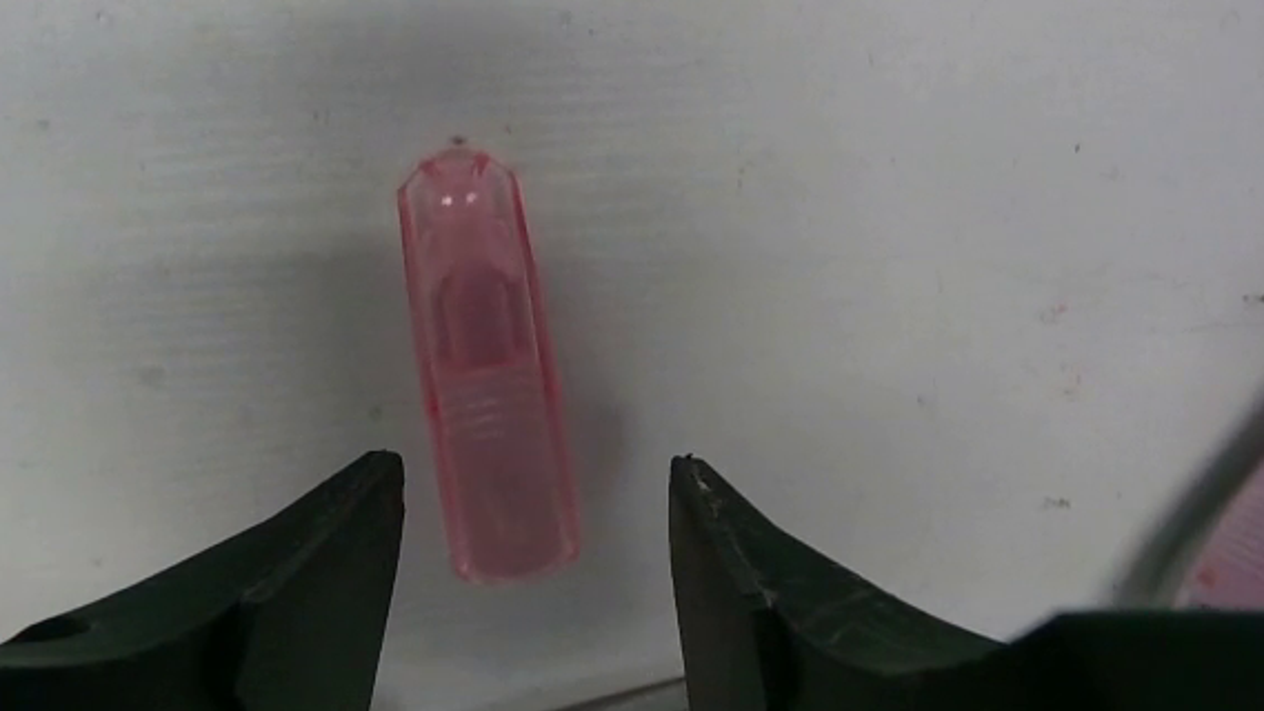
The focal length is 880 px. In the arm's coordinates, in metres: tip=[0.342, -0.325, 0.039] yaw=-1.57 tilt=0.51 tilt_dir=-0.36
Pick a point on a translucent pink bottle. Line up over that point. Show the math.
Translucent pink bottle: pixel (474, 289)
Where the gripper would land: (518, 430)
Error right in the image ≈ -0.007 m
Error up in the image ≈ 0.028 m
Image right, in the arm's axes = (cos(yaw), sin(yaw)) = (cos(-1.57), sin(-1.57)) = (0.001, -1.000)
Image up, in the arm's axes = (-sin(yaw), cos(yaw)) = (1.000, 0.001)
Move = error right × image right + error up × image up = -0.007 × (0.001, -1.000) + 0.028 × (1.000, 0.001) = (0.028, 0.007) m
Target = tip + move = (0.342, -0.325) + (0.028, 0.007) = (0.370, -0.318) m
Distance to move = √(0.028² + 0.007²) = 0.029 m
Lined up before moving (within 0.02 m)? 0.029 ≥ 0.02, so no
